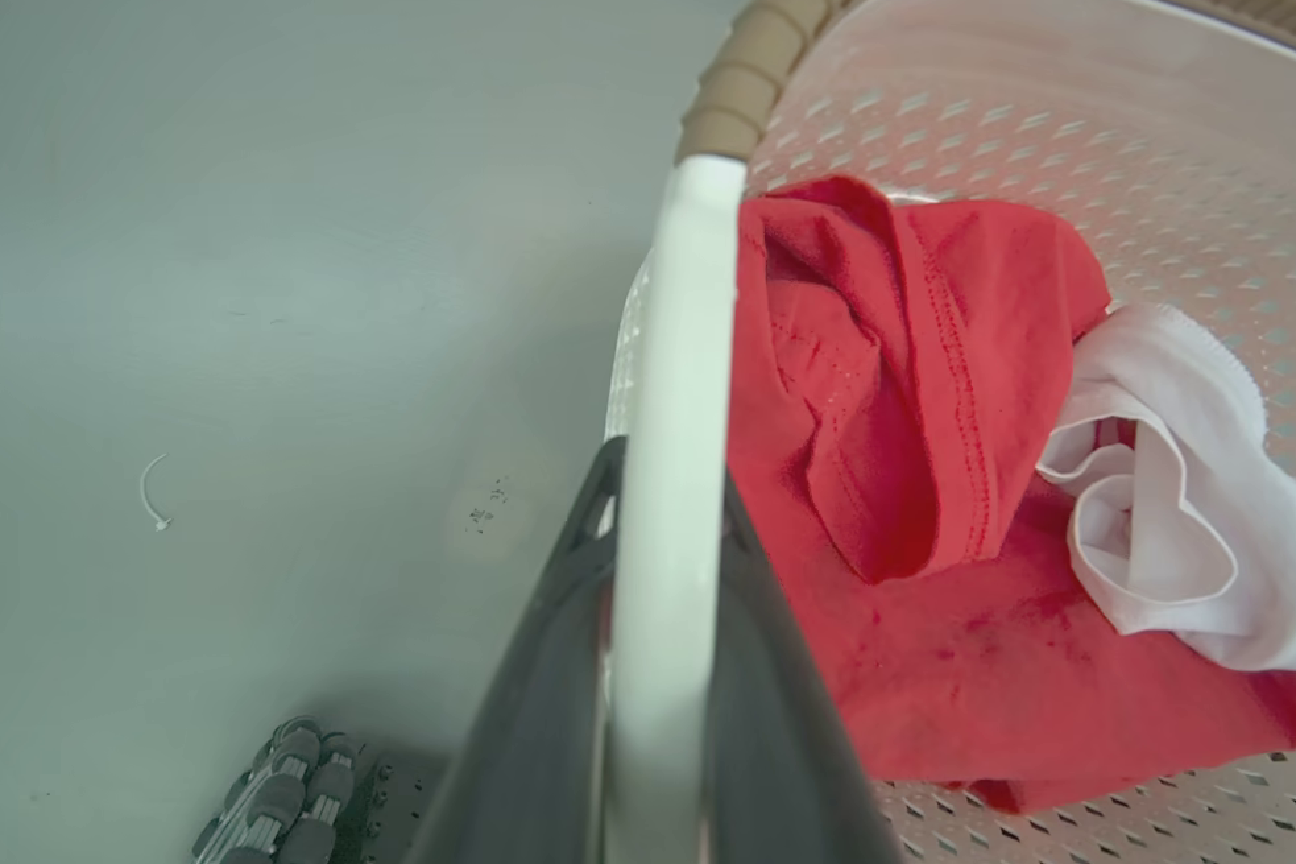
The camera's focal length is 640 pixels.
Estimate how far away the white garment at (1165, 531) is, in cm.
17.1
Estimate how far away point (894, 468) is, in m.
0.176
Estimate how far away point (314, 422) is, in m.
0.343
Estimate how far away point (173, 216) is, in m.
0.310
